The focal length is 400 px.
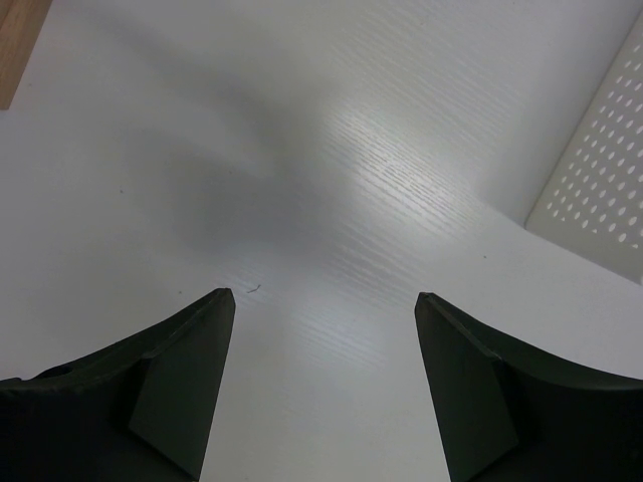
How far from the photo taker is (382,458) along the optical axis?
0.323 meters

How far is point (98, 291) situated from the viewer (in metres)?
0.267

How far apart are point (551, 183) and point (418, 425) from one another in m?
0.207

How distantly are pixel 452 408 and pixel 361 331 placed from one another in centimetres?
17.9

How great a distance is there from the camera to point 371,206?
259 mm

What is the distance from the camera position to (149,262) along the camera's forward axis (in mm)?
263

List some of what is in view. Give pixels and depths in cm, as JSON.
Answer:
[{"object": "white perforated bin", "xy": [595, 187], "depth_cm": 22.0}]

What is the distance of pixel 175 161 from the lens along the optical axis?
0.802 feet

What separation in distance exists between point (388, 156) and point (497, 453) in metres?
0.197

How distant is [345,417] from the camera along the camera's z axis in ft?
1.011

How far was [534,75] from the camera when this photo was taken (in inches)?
9.50

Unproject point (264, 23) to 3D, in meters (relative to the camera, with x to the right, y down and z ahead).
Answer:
(-0.037, -0.128, 0.225)

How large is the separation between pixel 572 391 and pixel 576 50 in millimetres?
257

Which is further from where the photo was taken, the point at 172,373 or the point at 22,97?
the point at 22,97

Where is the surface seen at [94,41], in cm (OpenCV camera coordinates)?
(-13.4, -11.7, 22.3)

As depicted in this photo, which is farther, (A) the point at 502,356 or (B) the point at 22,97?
(B) the point at 22,97

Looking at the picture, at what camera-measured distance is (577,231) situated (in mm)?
221

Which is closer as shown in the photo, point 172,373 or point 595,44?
point 172,373
